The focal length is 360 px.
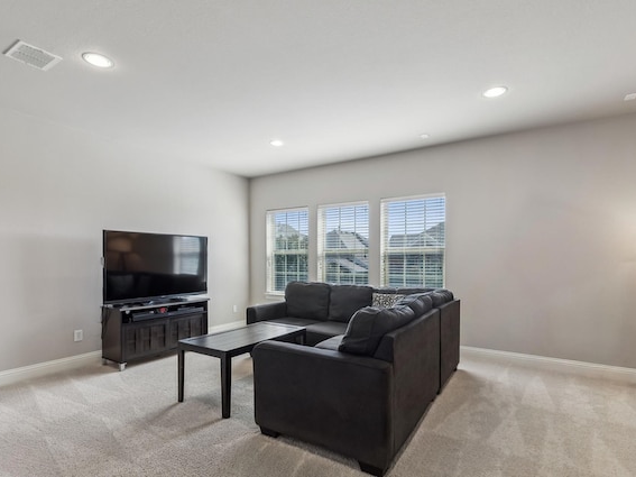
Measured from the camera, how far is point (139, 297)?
415cm

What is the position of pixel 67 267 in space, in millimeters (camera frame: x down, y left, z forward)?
(323, 2771, 3879)

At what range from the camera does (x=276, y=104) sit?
337cm

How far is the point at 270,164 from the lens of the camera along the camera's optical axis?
5.54 meters

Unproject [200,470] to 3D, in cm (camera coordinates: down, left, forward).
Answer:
(134, 68, 205)

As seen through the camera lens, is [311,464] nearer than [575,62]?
Yes

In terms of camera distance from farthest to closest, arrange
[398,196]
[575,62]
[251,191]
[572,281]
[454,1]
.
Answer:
[251,191]
[398,196]
[572,281]
[575,62]
[454,1]

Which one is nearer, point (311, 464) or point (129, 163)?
point (311, 464)

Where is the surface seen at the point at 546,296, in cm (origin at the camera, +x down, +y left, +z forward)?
(65, -252, 406)

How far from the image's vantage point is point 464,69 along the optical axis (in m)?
2.77

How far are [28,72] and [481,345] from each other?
5228 mm

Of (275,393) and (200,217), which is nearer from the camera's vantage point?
(275,393)

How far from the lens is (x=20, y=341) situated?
137 inches

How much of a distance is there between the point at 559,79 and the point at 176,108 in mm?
3332

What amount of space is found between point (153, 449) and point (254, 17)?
2.74 m

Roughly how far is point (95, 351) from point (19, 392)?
969 mm

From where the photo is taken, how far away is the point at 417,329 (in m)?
2.51

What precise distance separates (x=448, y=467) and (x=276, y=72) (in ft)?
9.54

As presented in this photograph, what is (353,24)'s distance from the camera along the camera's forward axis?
221 cm

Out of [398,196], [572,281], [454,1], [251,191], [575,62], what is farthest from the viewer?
[251,191]

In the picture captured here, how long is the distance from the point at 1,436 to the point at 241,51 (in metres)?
3.12

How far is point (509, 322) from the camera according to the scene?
4.24 metres

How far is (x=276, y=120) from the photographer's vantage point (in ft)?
12.3
